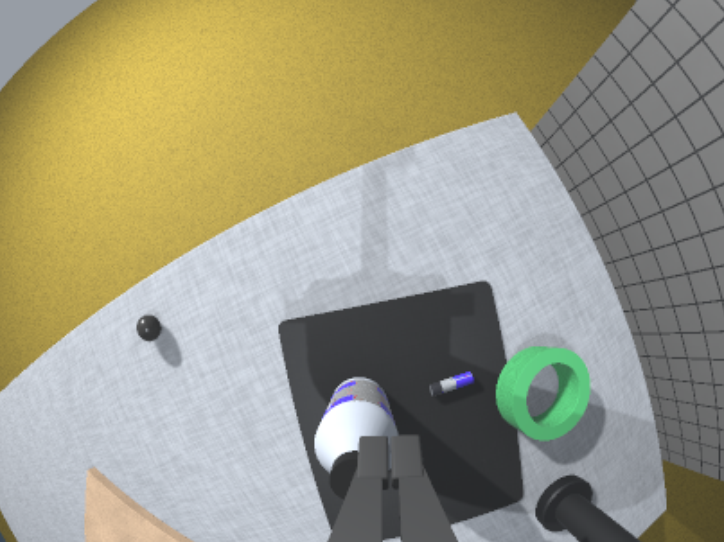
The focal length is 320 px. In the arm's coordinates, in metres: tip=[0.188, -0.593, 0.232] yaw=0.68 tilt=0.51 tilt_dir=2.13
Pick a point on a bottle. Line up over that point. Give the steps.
Bottle: at (349, 428)
Going straight down, the gripper lands at: (373, 366)
Error right in the picture ≈ -0.020 m
Error up in the picture ≈ -0.023 m
Picture right, in the arm's axes = (cos(yaw), sin(yaw)) = (cos(0.68), sin(0.68)) = (0.778, 0.629)
Picture up, in the arm's axes = (-sin(yaw), cos(yaw)) = (-0.629, 0.778)
Move = error right × picture right + error up × picture up = -0.020 × (0.778, 0.629) + (-0.023) × (-0.629, 0.778) = (-0.001, -0.030) m
Goal = tip + move = (0.188, -0.593) + (-0.001, -0.030) = (0.187, -0.623) m
Length of the move = √((-0.001)² + (-0.030)²) = 0.030 m
Lined up before moving (within 0.02 m)? 0.030 ≥ 0.02, so no
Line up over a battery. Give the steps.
Battery: at (451, 383)
Going straight down, the gripper lands at: (373, 366)
Error right in the picture ≈ 0.088 m
Error up in the picture ≈ -0.022 m
Picture right, in the arm's axes = (cos(yaw), sin(yaw)) = (cos(0.68), sin(0.68)) = (0.778, 0.629)
Picture up, in the arm's axes = (-sin(yaw), cos(yaw)) = (-0.629, 0.778)
Move = error right × picture right + error up × picture up = 0.088 × (0.778, 0.629) + (-0.022) × (-0.629, 0.778) = (0.082, 0.038) m
Goal = tip + move = (0.188, -0.593) + (0.082, 0.038) = (0.270, -0.555) m
Length of the move = √(0.082² + 0.038²) = 0.090 m
Lined up before moving (within 0.02 m)? 0.090 ≥ 0.02, so no
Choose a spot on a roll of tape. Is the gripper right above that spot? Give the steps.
Roll of tape: at (563, 402)
Going straight down, the gripper lands at: (373, 366)
Error right in the picture ≈ 0.235 m
Error up in the picture ≈ -0.063 m
Picture right, in the arm's axes = (cos(yaw), sin(yaw)) = (cos(0.68), sin(0.68)) = (0.778, 0.629)
Picture up, in the arm's axes = (-sin(yaw), cos(yaw)) = (-0.629, 0.778)
Move = error right × picture right + error up × picture up = 0.235 × (0.778, 0.629) + (-0.063) × (-0.629, 0.778) = (0.222, 0.099) m
Goal = tip + move = (0.188, -0.593) + (0.222, 0.099) = (0.410, -0.494) m
Length of the move = √(0.222² + 0.099²) = 0.243 m
Lined up (within 0.02 m)? 0.243 ≥ 0.02, so no
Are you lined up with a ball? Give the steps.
Ball: at (148, 327)
Going straight down, the gripper lands at: (373, 366)
Error right in the picture ≈ -0.276 m
Error up in the picture ≈ 0.039 m
Picture right, in the arm's axes = (cos(yaw), sin(yaw)) = (cos(0.68), sin(0.68)) = (0.778, 0.629)
Picture up, in the arm's axes = (-sin(yaw), cos(yaw)) = (-0.629, 0.778)
Move = error right × picture right + error up × picture up = -0.276 × (0.778, 0.629) + 0.039 × (-0.629, 0.778) = (-0.239, -0.143) m
Goal = tip + move = (0.188, -0.593) + (-0.239, -0.143) = (-0.051, -0.736) m
Length of the move = √((-0.239)² + (-0.143)²) = 0.279 m
Lined up (within 0.02 m)? 0.279 ≥ 0.02, so no
